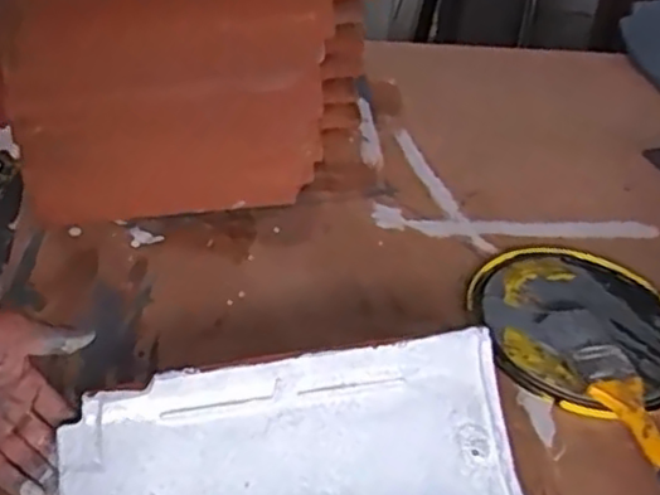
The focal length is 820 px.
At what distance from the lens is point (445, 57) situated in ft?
3.60

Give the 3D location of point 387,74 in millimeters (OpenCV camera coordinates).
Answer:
(70, -218, 1067)

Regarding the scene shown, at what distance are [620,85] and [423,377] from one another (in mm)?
662

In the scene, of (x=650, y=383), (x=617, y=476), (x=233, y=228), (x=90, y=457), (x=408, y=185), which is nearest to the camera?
(x=90, y=457)

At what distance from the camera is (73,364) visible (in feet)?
2.01

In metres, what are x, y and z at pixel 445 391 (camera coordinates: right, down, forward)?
(0.083, 0.106, 0.611)

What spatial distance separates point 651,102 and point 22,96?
787mm

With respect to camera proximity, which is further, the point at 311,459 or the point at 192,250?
the point at 192,250

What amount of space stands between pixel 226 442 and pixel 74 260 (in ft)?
0.89

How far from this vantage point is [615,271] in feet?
2.70

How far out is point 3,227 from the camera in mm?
1976

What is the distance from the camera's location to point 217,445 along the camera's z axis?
56.7cm

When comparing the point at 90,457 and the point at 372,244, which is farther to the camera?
the point at 372,244

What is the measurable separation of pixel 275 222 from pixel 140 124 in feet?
0.62

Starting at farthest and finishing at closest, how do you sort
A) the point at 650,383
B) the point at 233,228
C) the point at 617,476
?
the point at 233,228, the point at 650,383, the point at 617,476

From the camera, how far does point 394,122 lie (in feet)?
3.25

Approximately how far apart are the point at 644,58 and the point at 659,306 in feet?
1.74

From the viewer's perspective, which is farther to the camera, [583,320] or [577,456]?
[583,320]

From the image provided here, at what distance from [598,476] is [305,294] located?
0.916 ft

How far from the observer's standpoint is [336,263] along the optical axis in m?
0.79

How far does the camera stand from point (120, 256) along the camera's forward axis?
756 millimetres

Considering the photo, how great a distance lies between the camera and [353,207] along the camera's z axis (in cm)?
85.7

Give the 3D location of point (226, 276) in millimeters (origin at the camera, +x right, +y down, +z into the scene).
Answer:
(-96, 27, 751)
